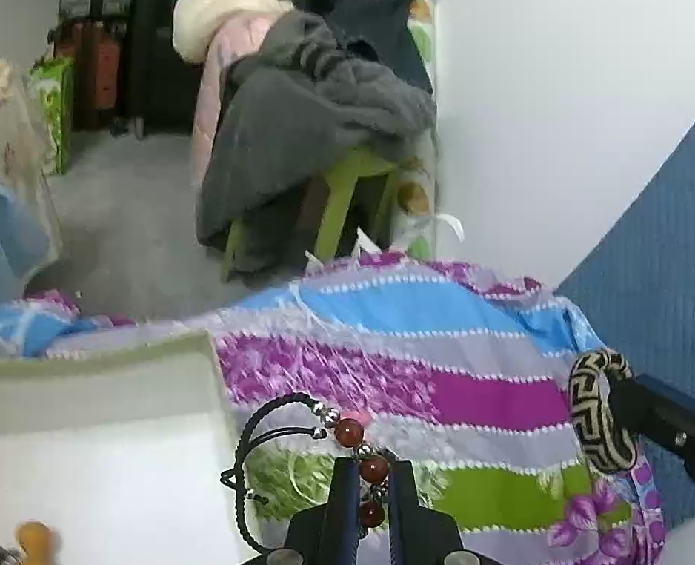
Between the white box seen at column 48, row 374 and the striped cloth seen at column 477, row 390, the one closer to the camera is the white box.
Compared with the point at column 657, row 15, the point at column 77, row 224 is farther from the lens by 67 centimetres.
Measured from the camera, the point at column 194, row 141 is 120 centimetres away.
